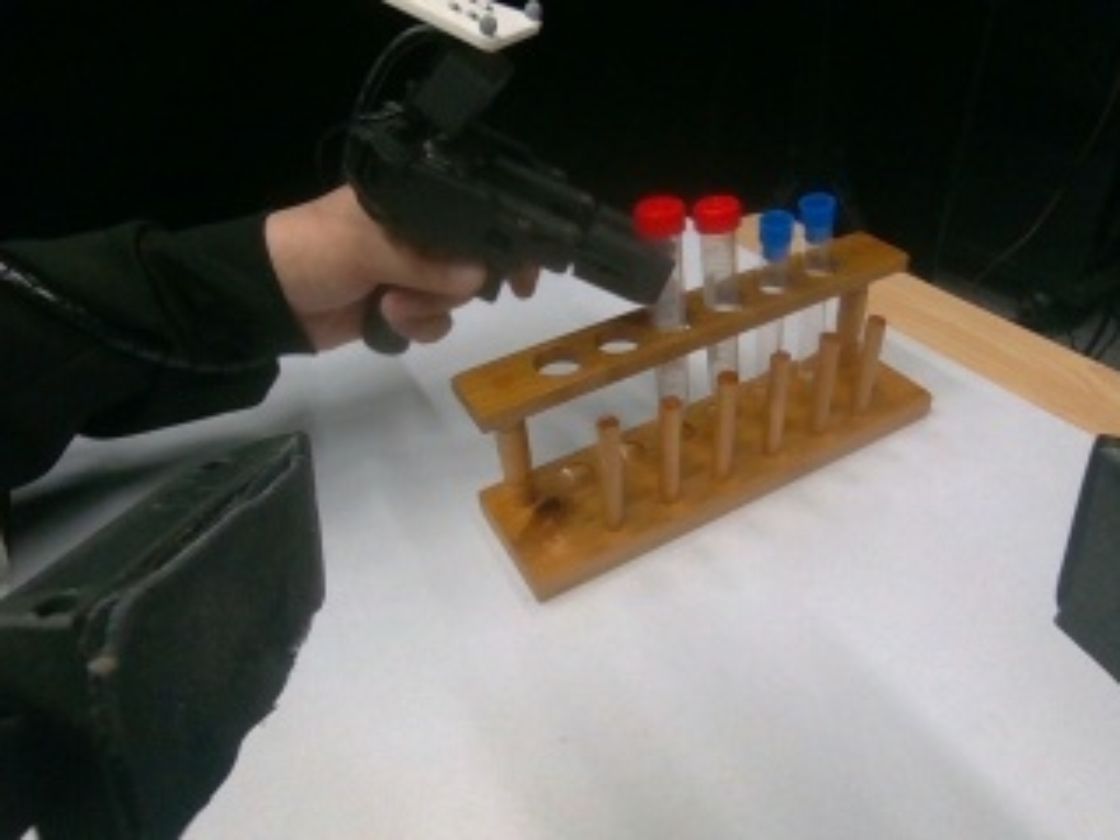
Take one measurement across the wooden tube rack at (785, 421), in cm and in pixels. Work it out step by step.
Physical size: about 21.0 cm
Edge pixels: (481, 494), (880, 341)
Size in the image = sqrt((880 - 481)^2 + (494 - 341)^2) = 427 px
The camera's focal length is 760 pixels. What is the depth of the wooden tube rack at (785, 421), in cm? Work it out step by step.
Distance from the camera = focal length * physical size / size in the image = 760 * 21.0 / 427 = 37.4 cm
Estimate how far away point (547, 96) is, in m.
1.244
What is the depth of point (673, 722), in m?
0.286
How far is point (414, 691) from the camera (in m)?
0.303
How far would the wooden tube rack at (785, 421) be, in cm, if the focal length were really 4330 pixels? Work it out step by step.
Distance from the camera = focal length * physical size / size in the image = 4330 * 21.0 / 427 = 213.0 cm
